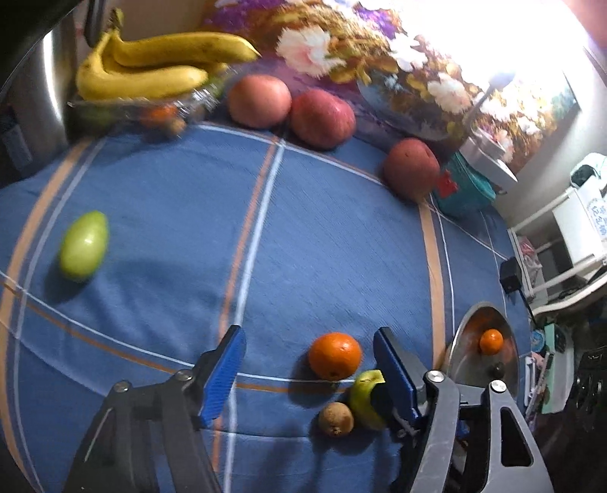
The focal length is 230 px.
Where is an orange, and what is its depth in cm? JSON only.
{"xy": [334, 354], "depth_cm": 13.9}
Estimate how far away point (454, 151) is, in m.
0.297
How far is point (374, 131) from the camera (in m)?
0.291
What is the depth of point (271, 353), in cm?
15.3
